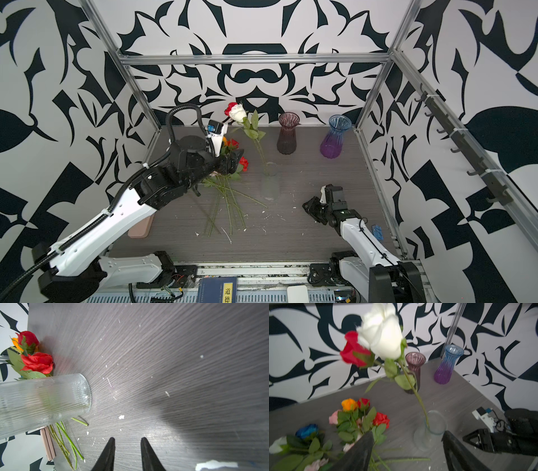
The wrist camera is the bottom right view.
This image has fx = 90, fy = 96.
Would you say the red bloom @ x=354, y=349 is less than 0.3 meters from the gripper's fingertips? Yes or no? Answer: Yes
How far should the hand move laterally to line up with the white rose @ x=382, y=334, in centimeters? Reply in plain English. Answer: Compared with the fingertips, the white rose @ x=382, y=334 sits off to the side by 2.4 centimeters to the left.
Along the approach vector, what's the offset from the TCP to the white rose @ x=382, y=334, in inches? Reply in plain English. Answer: To be level with the white rose @ x=382, y=334, the gripper must still advance 1.9 inches.
